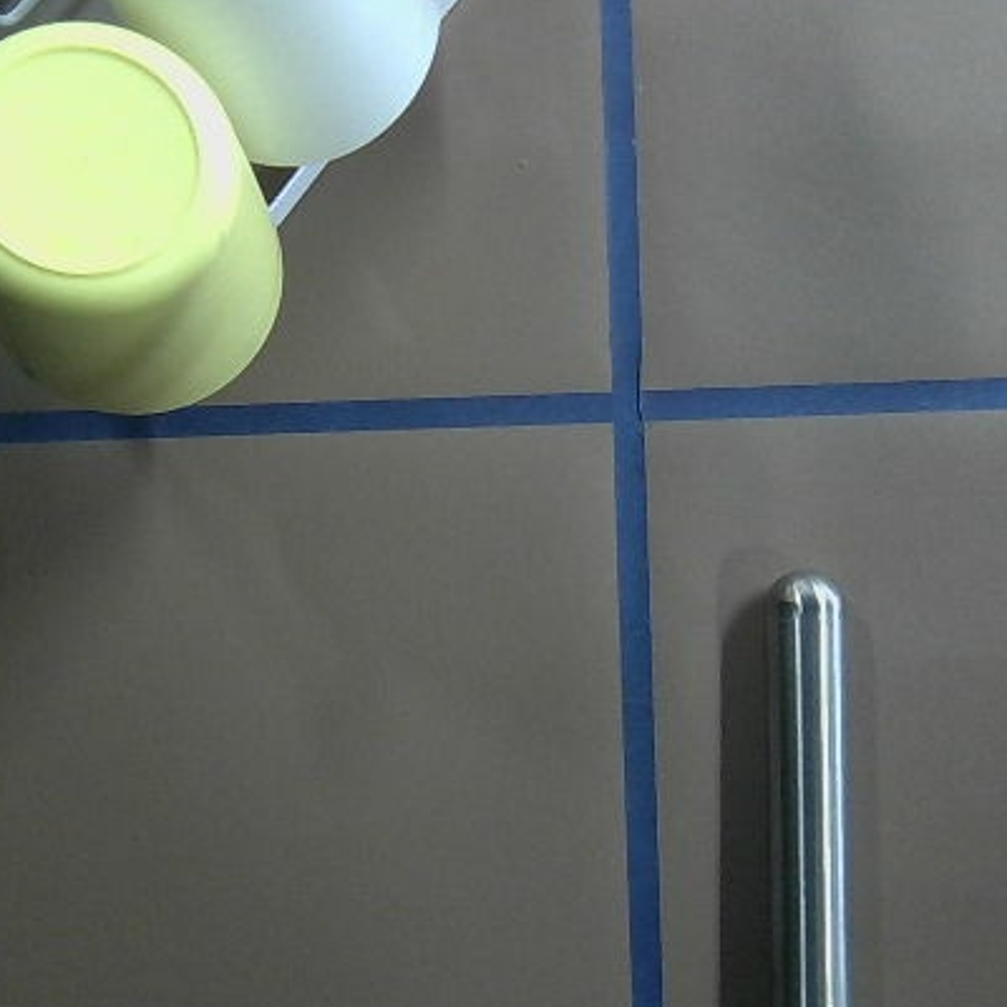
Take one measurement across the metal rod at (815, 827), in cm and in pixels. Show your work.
True size ≈ 1.8 cm
Opposite edges: (781, 829), (844, 827)
Apparent size = √((844 - 781)² + (829 - 827)²) = 63 px
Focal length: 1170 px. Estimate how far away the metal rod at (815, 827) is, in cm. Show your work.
Distance from the camera = focal length · true size / apparent size = 1170 · 1.8 / 63 = 33.4 cm
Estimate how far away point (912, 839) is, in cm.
36.4
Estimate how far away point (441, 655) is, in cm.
37.0
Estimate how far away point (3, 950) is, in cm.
37.4
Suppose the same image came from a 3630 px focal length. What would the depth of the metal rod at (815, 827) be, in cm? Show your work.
Distance from the camera = focal length · true size / apparent size = 3630 · 1.8 / 63 = 103.7 cm
